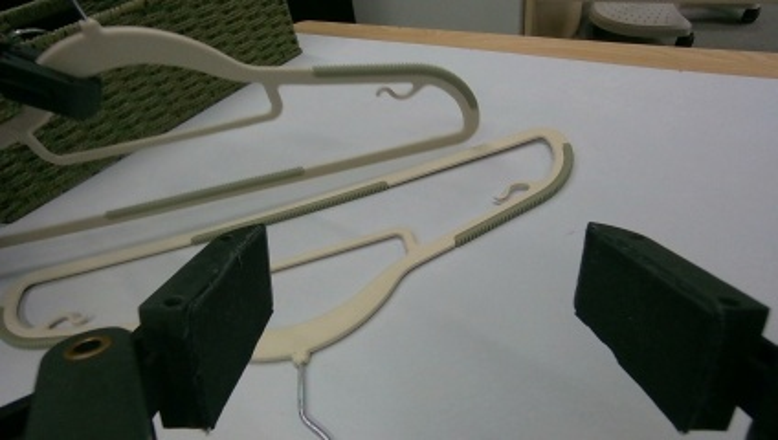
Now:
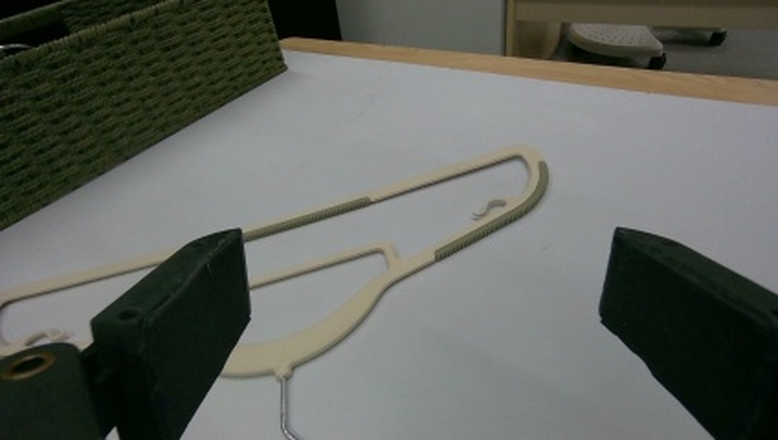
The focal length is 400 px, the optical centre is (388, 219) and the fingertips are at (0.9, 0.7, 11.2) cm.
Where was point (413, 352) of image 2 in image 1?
[432, 340]
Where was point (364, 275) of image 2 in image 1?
[382, 261]
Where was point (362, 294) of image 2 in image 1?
[380, 279]
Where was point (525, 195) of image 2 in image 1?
[549, 178]
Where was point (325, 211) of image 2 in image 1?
[343, 195]
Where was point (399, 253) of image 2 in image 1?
[418, 239]
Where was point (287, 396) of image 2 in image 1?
[305, 382]
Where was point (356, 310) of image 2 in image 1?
[374, 296]
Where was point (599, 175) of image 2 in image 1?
[627, 157]
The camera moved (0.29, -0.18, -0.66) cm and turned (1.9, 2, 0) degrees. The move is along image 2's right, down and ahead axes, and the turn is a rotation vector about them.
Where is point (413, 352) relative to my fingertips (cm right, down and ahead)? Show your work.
In image 1: (432, 340)
Lens distortion: small
With the camera's turn undone = (432, 340) rotated by (-1.9, -2, 0) degrees = (418, 354)
Disparity in x = 418 - 413 = 5 px, too small to triangulate
Depth: about 20.5 cm
Right of the camera = (x - centre x) * depth / focal length = (413 - 388) * 20.5 / 400 = 1.3 cm
Down from the camera = (y - centre y) * depth / focal length = (352 - 219) * 20.5 / 400 = 6.8 cm
Offset = (right, down, depth) - fingertips = (1.3, 6.8, 20.5) - (0.9, 0.7, 11.2) = (0.4, 6.1, 9.3) cm
Between the fingers? no
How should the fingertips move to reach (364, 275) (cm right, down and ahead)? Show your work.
In image 1: (382, 261)
Lens distortion: small
With the camera's turn undone = (382, 261) rotated by (-1.9, -2, 0) degrees = (368, 275)
Disparity in x = 368 - 364 = 4 px, too small to triangulate
Depth: about 24.8 cm
Right of the camera = (x - centre x) * depth / focal length = (364 - 388) * 24.8 / 400 = -1.5 cm
Down from the camera = (y - centre y) * depth / focal length = (275 - 219) * 24.8 / 400 = 3.5 cm
Offset = (right, down, depth) - fingertips = (-1.5, 3.5, 24.8) - (0.9, 0.7, 11.2) = (-2.4, 2.8, 13.6) cm
Between the fingers? no
